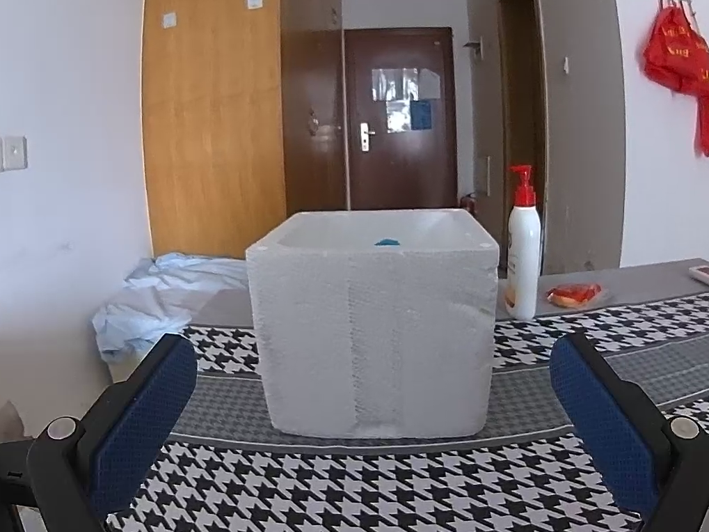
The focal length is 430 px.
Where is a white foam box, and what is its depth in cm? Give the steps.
Pixel: (374, 331)
Endpoints: (254, 326), (494, 322)
Size in the image = sqrt((494 - 254)^2 + (326 - 322)^2) = 240 px
True size: about 17.5 cm
Distance = focal length * true size / size in the image = 430 * 17.5 / 240 = 31.4 cm
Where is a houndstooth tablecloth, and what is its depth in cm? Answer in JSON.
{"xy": [369, 507], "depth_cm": 23.9}
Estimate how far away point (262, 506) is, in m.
0.236
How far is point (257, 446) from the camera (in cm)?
30.4
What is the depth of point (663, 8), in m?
1.273
